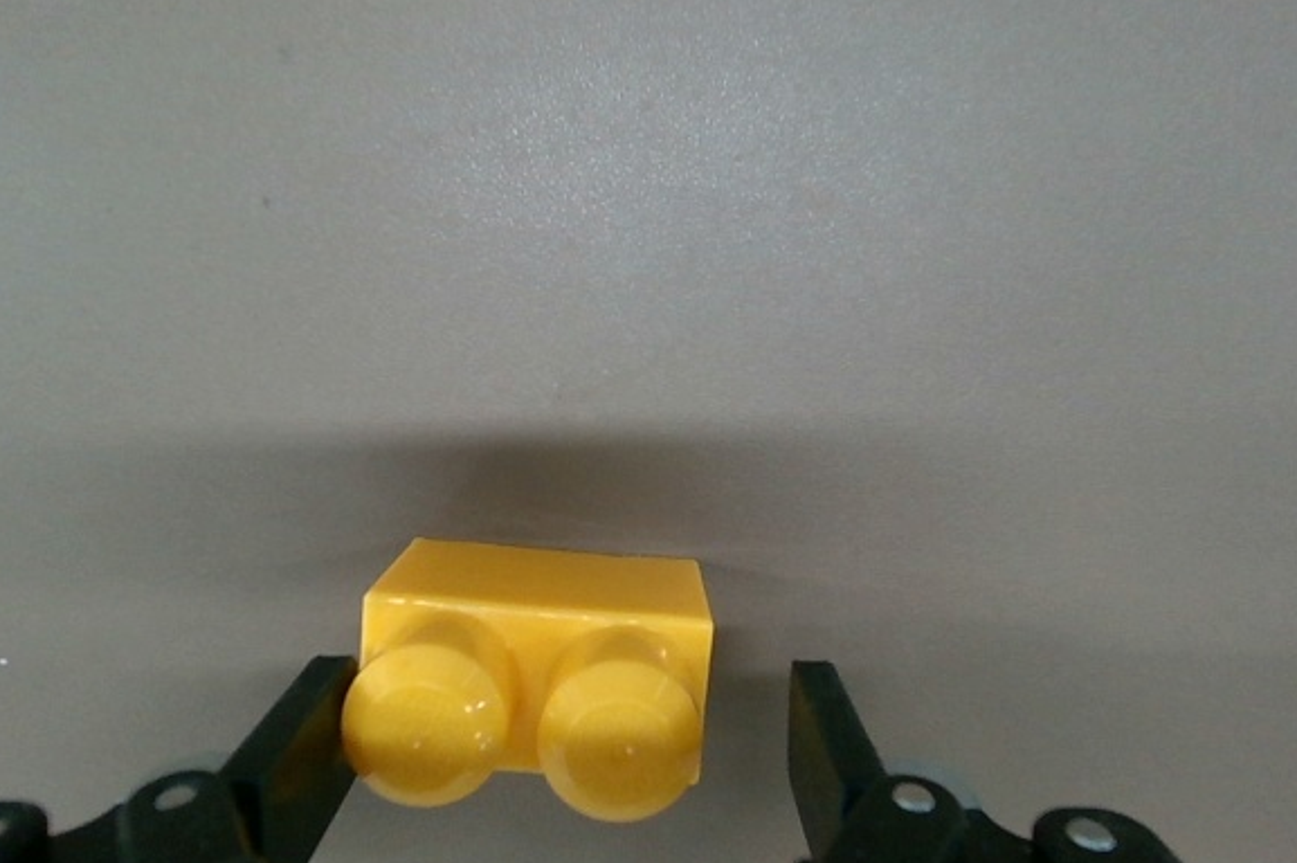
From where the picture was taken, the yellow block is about 14.8 cm away.
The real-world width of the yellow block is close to 5.8 cm.
